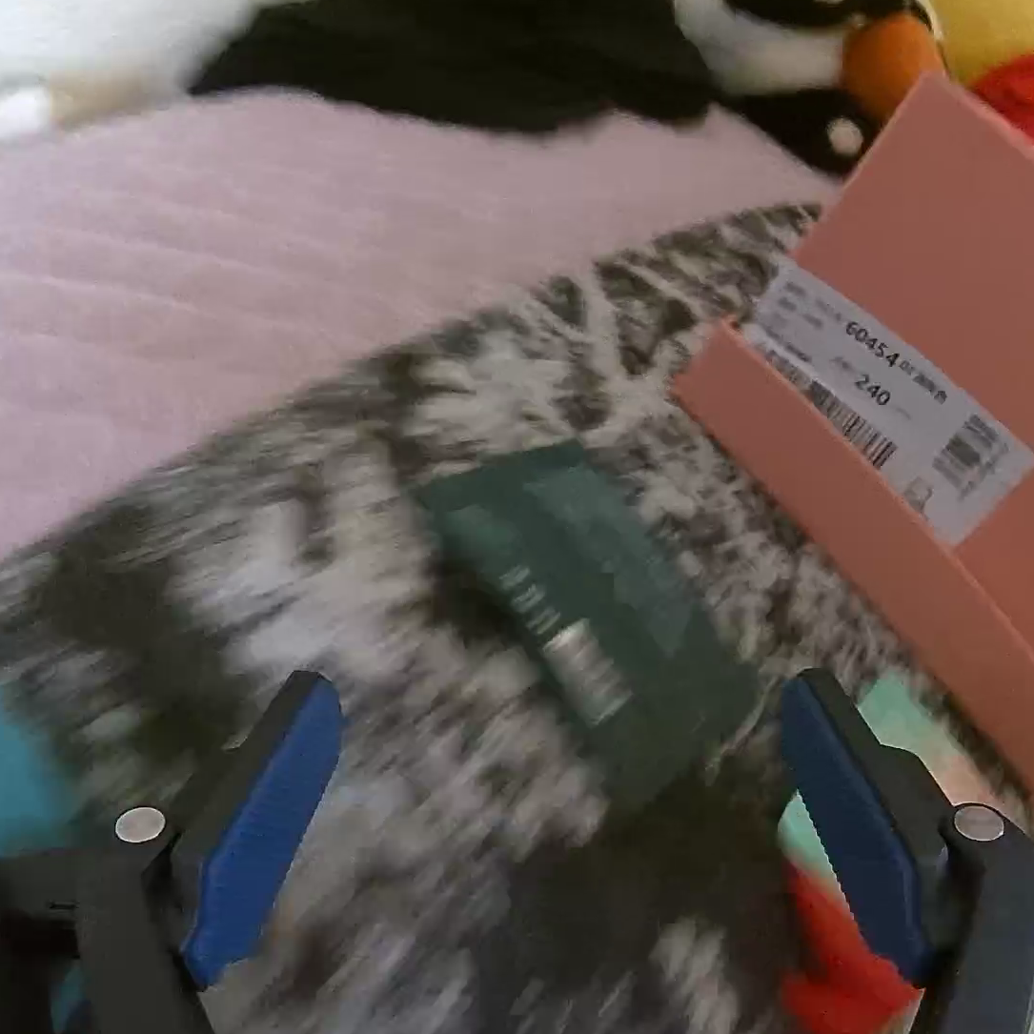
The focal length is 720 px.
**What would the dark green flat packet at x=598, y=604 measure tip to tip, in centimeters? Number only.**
9

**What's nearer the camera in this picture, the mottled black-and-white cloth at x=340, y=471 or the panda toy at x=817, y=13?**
mottled black-and-white cloth

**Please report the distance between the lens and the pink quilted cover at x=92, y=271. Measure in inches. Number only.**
7

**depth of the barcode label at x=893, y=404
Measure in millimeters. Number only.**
180

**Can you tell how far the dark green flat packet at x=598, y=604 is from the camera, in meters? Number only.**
0.17

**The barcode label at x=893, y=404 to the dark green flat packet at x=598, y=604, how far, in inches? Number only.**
4

